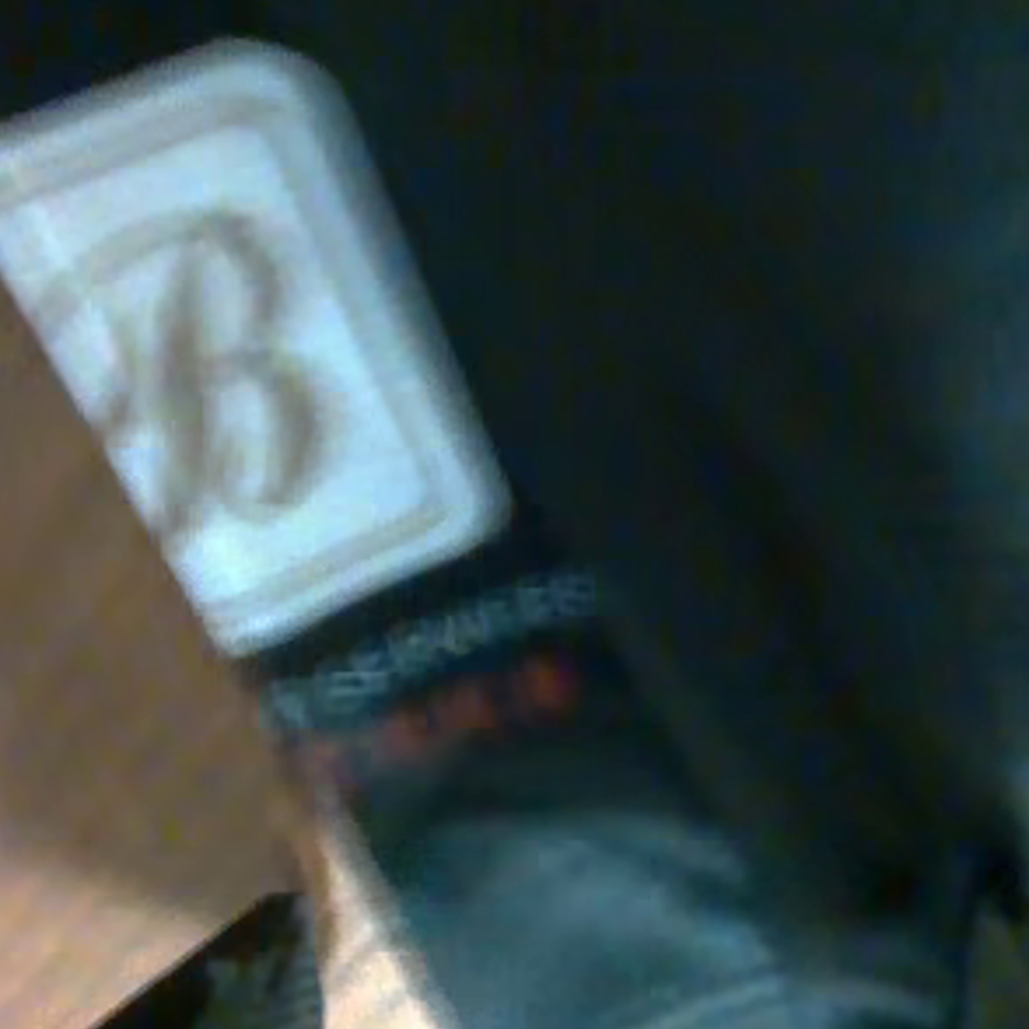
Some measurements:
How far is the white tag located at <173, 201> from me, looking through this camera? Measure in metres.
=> 0.07
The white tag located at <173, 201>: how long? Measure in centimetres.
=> 4
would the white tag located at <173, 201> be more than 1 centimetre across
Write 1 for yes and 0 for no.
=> 1
